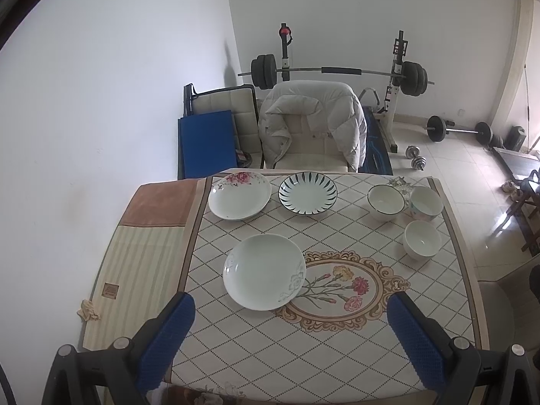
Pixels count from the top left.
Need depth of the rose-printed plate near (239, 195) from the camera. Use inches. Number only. 29.7
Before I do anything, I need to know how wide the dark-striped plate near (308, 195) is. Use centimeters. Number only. 18.8
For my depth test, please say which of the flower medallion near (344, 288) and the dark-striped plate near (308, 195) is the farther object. dark-striped plate
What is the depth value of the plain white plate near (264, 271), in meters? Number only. 0.592
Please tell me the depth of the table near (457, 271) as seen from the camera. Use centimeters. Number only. 53.9
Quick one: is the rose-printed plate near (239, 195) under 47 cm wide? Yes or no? Yes
